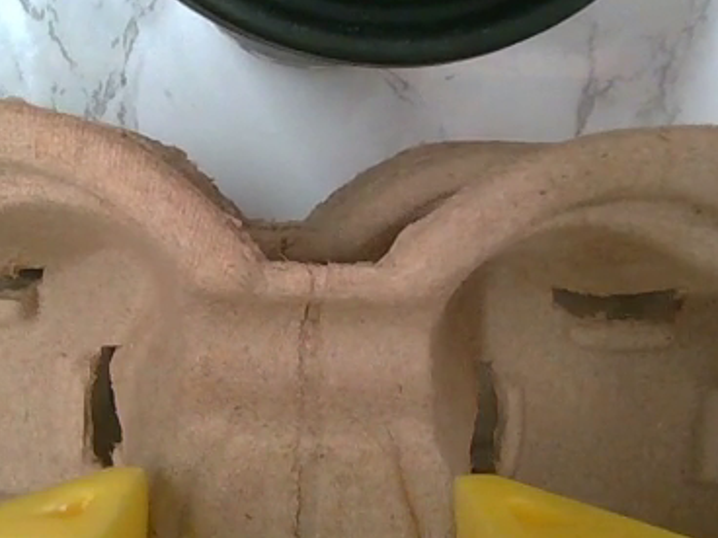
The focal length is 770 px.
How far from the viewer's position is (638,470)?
0.138 metres

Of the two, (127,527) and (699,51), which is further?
(699,51)

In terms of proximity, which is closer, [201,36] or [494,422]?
[494,422]

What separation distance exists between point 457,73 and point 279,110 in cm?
4.9

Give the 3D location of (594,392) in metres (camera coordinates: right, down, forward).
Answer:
(0.038, 0.020, 0.132)

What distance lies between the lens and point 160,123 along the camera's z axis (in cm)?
19.7

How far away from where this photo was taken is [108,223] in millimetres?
89

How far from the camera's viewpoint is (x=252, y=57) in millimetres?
199

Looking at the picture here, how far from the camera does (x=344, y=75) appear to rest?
0.668 ft

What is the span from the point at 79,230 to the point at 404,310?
44mm

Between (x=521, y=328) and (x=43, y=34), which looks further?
(x=43, y=34)

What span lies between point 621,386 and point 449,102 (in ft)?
0.333

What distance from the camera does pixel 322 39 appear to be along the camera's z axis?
0.095m

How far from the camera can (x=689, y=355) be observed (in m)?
0.133

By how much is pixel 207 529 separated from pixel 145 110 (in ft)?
0.432

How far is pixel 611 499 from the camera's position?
5.46 inches

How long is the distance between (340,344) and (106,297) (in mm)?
48

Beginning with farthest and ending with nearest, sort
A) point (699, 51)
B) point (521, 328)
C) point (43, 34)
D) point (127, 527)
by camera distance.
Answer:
1. point (699, 51)
2. point (43, 34)
3. point (521, 328)
4. point (127, 527)

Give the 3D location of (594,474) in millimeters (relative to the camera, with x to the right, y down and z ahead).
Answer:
(40, 35, 137)

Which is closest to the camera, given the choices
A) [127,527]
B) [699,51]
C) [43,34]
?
[127,527]

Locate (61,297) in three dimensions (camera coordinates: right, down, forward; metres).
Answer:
(-0.047, 0.005, 0.120)

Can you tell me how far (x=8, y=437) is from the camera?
127mm

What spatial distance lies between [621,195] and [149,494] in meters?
0.064
